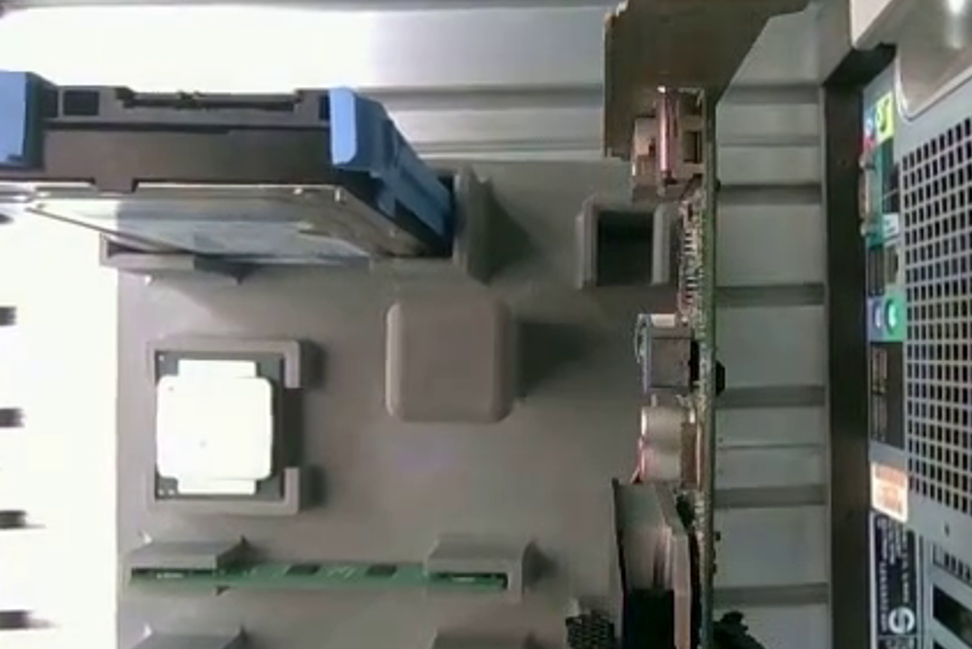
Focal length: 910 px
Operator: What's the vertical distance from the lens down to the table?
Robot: The camera is 34.9 cm above the table.
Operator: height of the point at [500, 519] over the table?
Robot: Relative to the table, the height of the point at [500, 519] is 0.0 cm.
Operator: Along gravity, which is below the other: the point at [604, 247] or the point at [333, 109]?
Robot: The one that's lower is the point at [604, 247].
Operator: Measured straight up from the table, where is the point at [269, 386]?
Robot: Relative to the table, the height of the point at [269, 386] is 1.9 cm.
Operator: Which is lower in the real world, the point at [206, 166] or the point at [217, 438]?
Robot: The one that's lower is the point at [217, 438].
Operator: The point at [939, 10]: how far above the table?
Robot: Measured up from the table, the point at [939, 10] is at 7.2 cm.
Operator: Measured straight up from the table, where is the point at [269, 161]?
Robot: Relative to the table, the height of the point at [269, 161] is 15.1 cm.
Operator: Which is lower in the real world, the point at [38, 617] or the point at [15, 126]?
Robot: The one that's lower is the point at [38, 617].
